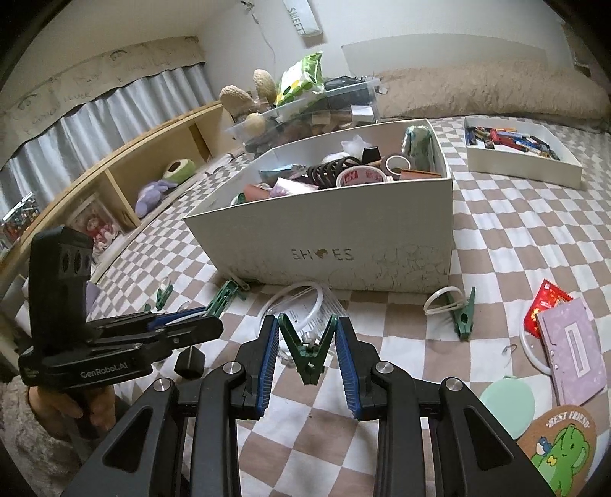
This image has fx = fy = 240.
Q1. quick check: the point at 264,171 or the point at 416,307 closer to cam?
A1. The point at 416,307

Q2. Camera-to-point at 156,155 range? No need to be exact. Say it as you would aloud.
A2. Eighty-six centimetres

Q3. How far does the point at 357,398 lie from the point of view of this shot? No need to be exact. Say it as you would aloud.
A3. Seven centimetres

